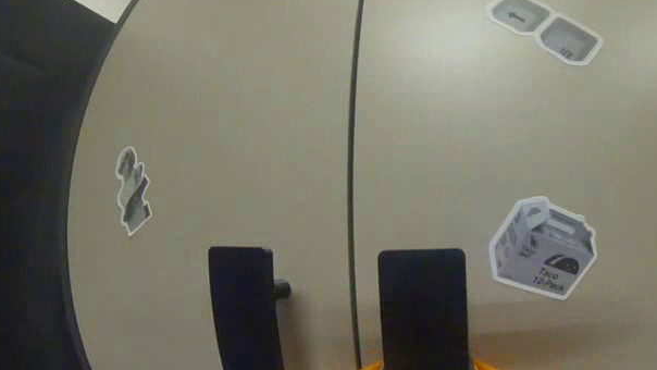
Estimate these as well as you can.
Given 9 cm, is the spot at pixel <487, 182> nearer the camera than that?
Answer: No.
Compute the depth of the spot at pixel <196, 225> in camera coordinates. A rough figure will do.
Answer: 19 cm.
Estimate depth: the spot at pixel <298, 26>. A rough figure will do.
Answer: 20 cm.
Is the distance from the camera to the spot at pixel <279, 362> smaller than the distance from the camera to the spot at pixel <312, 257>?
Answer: Yes.
